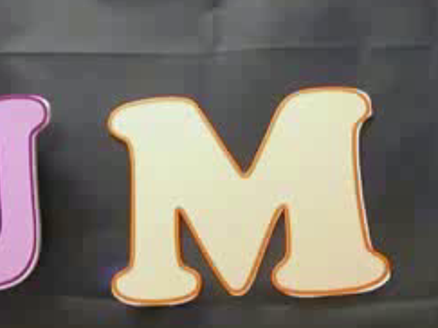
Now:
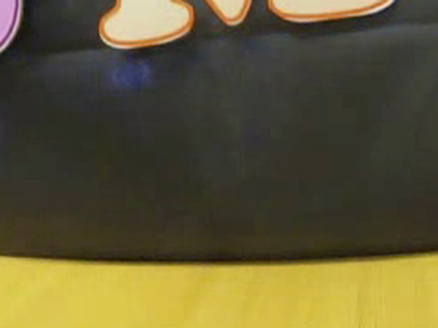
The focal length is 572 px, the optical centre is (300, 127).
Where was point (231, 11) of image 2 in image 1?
[236, 283]
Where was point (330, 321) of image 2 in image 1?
out of view
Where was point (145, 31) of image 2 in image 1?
[154, 292]
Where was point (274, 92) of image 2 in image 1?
out of view
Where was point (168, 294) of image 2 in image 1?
out of view
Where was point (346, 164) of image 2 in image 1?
out of view
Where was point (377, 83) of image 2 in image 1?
out of view
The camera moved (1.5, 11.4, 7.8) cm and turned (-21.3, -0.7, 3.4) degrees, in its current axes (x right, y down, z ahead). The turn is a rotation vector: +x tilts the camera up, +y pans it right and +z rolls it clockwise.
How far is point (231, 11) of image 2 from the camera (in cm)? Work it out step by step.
In image 1: (236, 283)
Lens distortion: too large to triangulate
Depth ~ 68.7 cm
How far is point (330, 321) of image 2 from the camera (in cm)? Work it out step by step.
In image 1: out of view, so can't triangulate
Depth ~ 59.8 cm
